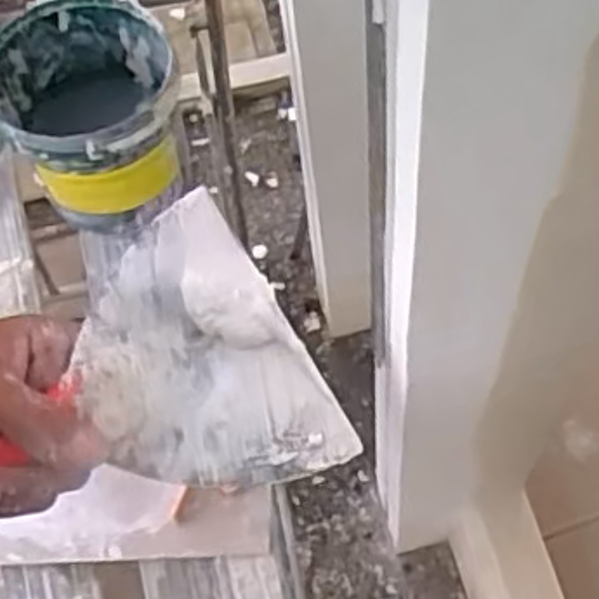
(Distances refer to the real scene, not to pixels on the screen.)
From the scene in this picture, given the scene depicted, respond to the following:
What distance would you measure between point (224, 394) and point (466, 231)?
3.000 feet

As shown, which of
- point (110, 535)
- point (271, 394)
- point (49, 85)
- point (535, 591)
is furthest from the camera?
point (535, 591)

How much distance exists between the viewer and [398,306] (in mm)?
1505

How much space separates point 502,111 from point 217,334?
764 mm

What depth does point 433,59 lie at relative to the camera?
1.050 meters

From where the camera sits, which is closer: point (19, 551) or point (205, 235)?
point (205, 235)

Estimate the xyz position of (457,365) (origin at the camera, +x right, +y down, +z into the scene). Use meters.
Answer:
(0.267, 0.111, 1.621)

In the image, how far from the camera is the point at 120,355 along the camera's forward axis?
44.8 centimetres

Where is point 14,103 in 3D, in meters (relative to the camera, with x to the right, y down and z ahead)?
(-0.488, -0.340, 1.720)

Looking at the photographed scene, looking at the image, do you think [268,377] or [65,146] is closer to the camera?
[268,377]

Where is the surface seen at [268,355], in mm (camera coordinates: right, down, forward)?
(-13, 25, 439)

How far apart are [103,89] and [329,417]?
1537mm

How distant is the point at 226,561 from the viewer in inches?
60.21

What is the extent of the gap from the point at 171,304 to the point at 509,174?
832 millimetres

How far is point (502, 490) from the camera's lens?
2.560 meters

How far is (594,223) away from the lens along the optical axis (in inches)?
50.02

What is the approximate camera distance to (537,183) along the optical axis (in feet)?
3.960

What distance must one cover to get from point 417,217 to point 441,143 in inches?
6.25

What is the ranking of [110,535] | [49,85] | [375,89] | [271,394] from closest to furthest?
1. [271,394]
2. [375,89]
3. [110,535]
4. [49,85]

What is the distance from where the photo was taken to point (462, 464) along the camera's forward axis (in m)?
2.654

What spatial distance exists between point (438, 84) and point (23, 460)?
77.2 cm

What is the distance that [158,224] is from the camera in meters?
0.465

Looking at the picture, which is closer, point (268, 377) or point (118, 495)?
point (268, 377)
